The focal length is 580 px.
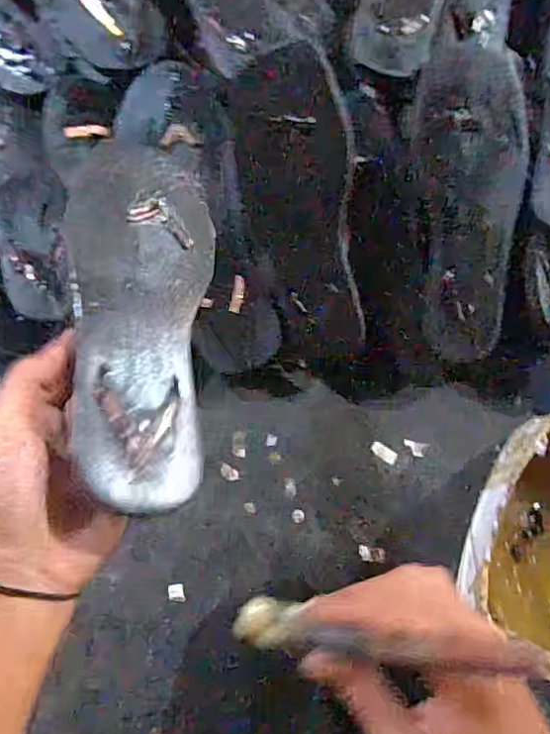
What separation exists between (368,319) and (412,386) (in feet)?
0.238

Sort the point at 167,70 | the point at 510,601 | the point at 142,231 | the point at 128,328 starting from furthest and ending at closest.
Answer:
the point at 167,70 → the point at 510,601 → the point at 142,231 → the point at 128,328

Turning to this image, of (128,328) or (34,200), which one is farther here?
(34,200)

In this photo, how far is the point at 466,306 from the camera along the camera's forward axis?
19.78 inches

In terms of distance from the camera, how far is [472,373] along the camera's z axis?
50.8 centimetres

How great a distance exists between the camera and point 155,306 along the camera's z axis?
1.065 ft

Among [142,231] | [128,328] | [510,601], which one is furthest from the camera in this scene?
[510,601]

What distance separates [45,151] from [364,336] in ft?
1.015

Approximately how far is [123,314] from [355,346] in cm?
25.8

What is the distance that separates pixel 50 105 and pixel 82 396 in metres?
0.337

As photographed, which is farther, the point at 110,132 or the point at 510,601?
the point at 110,132

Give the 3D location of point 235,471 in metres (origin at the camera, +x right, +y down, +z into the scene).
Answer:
(-0.035, 0.094, 0.513)

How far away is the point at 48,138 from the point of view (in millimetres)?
498

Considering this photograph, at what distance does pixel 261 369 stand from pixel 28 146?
26.7 centimetres

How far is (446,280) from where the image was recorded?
1.649 ft

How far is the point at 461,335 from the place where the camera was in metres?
0.508

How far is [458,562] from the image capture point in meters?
0.483

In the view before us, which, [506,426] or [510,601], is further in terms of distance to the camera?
[506,426]

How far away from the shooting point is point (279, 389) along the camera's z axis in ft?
1.701

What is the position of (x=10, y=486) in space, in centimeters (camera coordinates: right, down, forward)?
(-12.0, 5.5, 26.5)

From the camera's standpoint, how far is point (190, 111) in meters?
0.492

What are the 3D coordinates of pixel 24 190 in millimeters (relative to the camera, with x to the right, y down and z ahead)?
(-203, -142, 488)

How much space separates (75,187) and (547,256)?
0.394 metres
